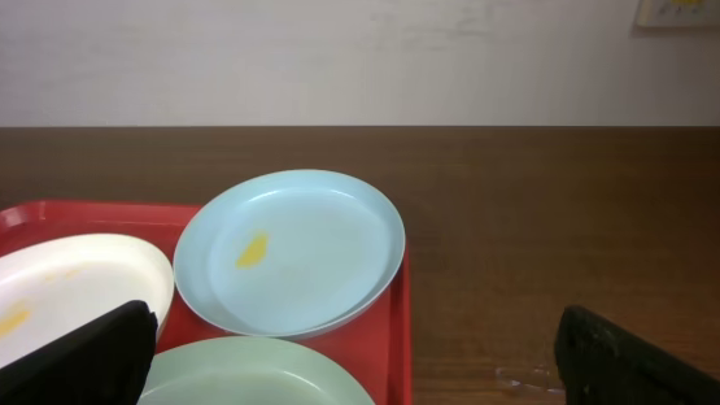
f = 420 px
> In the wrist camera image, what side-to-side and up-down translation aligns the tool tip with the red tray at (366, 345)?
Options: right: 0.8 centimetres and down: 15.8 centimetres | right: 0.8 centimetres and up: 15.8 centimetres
right: 0.8 centimetres and down: 15.8 centimetres
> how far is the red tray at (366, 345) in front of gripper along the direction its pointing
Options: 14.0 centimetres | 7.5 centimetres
14.0 centimetres
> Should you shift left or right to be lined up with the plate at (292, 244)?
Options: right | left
left
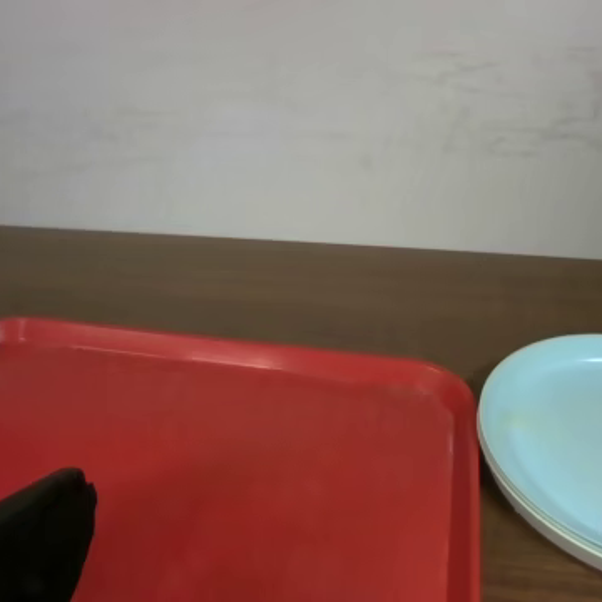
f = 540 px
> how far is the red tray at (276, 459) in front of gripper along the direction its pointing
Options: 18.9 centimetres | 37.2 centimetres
18.9 centimetres
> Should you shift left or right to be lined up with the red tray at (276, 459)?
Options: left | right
left
